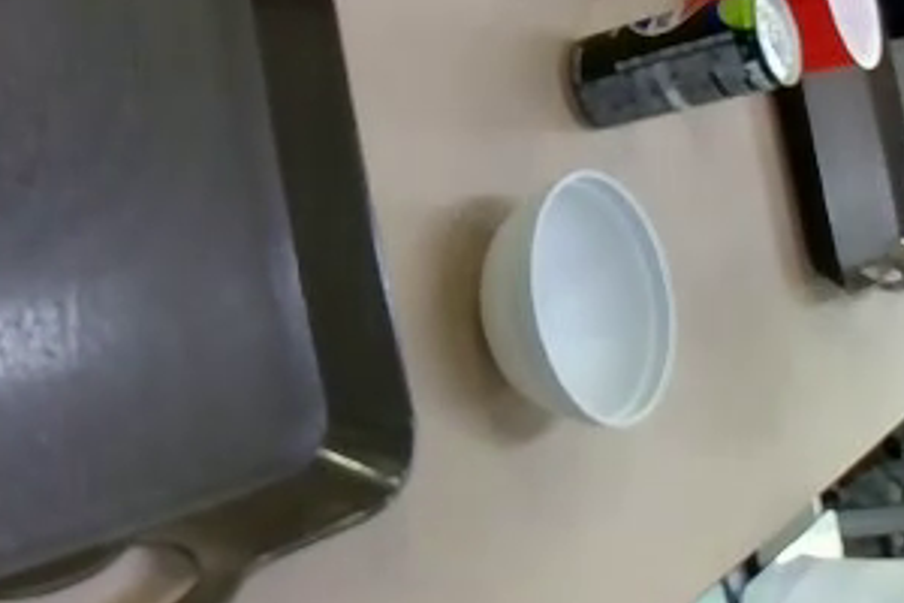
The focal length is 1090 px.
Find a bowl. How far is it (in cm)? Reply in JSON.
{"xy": [577, 303], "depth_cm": 51.7}
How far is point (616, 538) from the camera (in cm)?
53.6
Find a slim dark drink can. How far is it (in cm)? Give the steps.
Position in the image: (724, 46)
Edges: (571, 86), (796, 29)
Size in pixels = √((796 - 571)² + (86 - 29)²) = 232 px
True size ≈ 12.0 cm
Distance = focal length × true size / size in pixels = 1090 × 12.0 / 232 = 56.4 cm
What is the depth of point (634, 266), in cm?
52.1
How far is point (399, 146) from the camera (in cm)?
45.0
